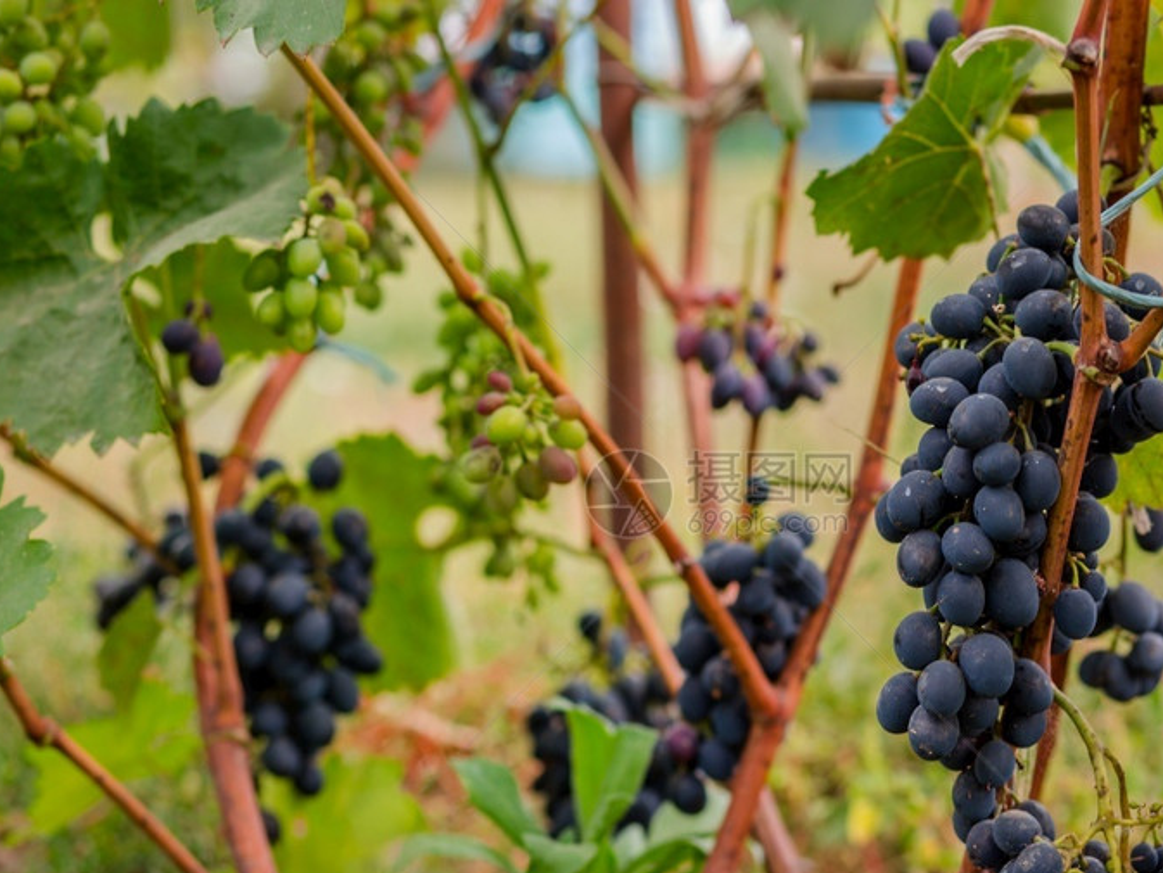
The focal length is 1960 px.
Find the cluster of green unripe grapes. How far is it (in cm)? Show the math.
Pixel: (311, 270)
Endpoints: (285, 339), (341, 185)
Size in the image = sqrt((341 - 285)^2 + (339 - 185)^2) = 164 px
Actual size: about 5.6 cm
Depth = focal length * actual size / size in the image = 1960 * 5.6 / 164 = 66.9 cm
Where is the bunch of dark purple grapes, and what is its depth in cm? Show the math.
Pixel: (1010, 505)
Endpoints: (963, 832), (1067, 194)
Size in the image = sqrt((1067 - 963)^2 + (832 - 194)^2) = 646 px
Actual size: about 18.7 cm
Depth = focal length * actual size / size in the image = 1960 * 18.7 / 646 = 56.7 cm
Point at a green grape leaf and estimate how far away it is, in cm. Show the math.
Pixel: (398, 555)
Endpoints: (375, 434), (420, 687)
Size in the image = sqrt((420 - 375)^2 + (687 - 434)^2) = 257 px
Actual size: about 12.4 cm
Depth = focal length * actual size / size in the image = 1960 * 12.4 / 257 = 94.6 cm
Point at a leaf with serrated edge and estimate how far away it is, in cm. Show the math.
Pixel: (928, 161)
Endpoints: (854, 251), (1029, 44)
Size in the image = sqrt((1029 - 854)^2 + (251 - 44)^2) = 271 px
Actual size: about 9.4 cm
Depth = focal length * actual size / size in the image = 1960 * 9.4 / 271 = 68.0 cm
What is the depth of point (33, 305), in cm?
72.3
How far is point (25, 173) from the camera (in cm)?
72.1
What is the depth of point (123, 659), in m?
0.872
